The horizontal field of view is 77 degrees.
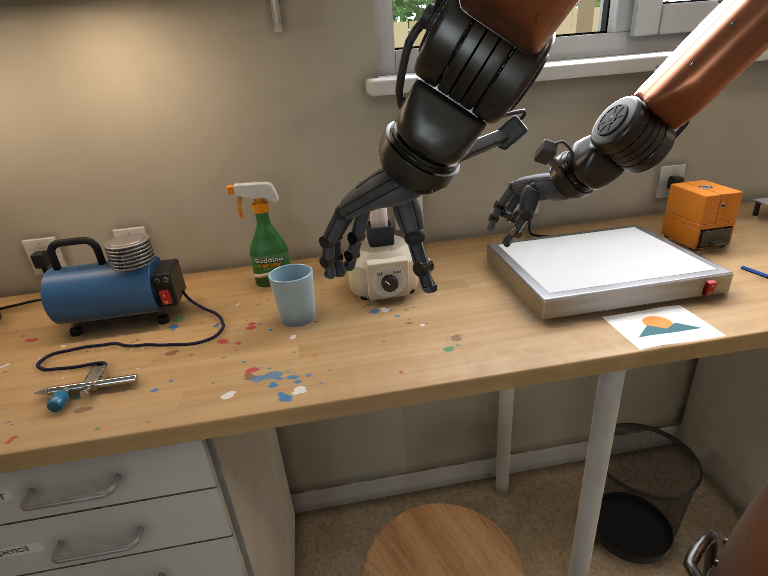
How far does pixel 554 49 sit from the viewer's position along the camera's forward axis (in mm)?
1126

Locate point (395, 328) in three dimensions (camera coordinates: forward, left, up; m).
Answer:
(0.854, -0.020, -0.072)

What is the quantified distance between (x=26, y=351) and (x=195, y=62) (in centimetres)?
63.6

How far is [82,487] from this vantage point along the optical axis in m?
0.713

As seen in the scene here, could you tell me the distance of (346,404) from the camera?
2.274ft

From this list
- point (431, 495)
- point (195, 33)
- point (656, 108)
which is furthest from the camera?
point (431, 495)

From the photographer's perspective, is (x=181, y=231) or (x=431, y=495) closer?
(x=181, y=231)

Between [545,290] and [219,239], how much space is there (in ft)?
2.415

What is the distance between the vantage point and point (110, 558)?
786mm

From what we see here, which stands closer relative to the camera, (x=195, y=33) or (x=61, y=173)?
(x=195, y=33)

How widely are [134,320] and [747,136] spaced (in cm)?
151.9

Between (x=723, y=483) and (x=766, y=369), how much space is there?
17.24 inches

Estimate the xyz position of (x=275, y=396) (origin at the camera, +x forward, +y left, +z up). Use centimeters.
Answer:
(70.7, 15.9, -15.9)

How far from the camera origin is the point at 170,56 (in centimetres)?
95.5

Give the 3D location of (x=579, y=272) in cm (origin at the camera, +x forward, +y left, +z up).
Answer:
(89.8, -36.5, 2.9)

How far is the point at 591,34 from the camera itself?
1.127m

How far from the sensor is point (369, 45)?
100.2cm

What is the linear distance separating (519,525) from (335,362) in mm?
1015

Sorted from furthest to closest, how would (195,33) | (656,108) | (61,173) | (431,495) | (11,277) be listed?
(431,495) → (11,277) → (61,173) → (195,33) → (656,108)

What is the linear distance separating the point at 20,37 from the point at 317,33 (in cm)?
55.4

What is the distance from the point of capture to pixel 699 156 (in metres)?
1.233

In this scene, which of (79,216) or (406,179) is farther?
(79,216)

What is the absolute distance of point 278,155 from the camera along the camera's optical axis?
106.8cm
